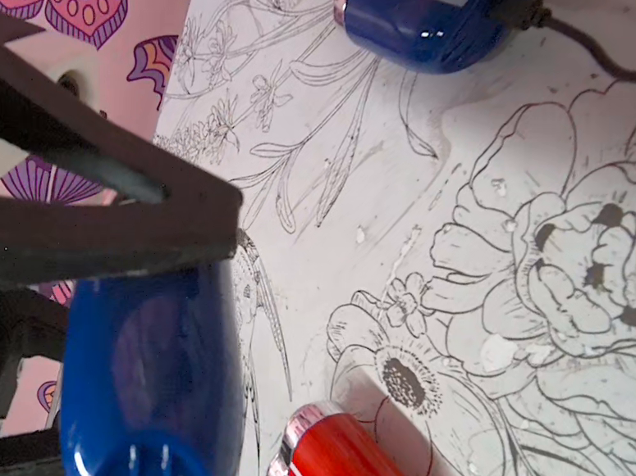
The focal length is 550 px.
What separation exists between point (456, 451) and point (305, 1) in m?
0.23

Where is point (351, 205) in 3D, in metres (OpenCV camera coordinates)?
(0.012, -0.014, 0.285)

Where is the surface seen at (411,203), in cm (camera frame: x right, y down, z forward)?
(3.5, -1.3, 25.9)

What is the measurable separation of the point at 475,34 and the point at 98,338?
181mm

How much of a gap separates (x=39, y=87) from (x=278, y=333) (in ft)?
0.75

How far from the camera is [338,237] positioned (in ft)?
0.95

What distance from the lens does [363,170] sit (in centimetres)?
28.2

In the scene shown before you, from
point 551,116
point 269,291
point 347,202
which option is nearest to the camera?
point 551,116

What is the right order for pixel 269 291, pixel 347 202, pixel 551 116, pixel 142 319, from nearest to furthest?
1. pixel 142 319
2. pixel 551 116
3. pixel 347 202
4. pixel 269 291

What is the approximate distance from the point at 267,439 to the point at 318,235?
0.11 meters

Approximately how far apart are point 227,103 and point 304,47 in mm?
82

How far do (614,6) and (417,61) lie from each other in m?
0.06

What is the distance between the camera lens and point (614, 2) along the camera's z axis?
210 millimetres

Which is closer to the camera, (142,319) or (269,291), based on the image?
(142,319)

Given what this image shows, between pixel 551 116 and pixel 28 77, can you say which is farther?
pixel 551 116

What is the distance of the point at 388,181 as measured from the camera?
0.27m

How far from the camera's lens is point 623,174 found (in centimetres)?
20.1

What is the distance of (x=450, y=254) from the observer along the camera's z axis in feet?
0.79

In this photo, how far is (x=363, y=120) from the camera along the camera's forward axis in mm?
286

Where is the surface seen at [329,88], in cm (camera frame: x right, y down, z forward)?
(0.2, -7.2, 30.9)

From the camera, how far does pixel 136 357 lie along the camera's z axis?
3.48 inches

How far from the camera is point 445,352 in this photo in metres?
0.24

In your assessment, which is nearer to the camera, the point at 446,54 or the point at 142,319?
the point at 142,319
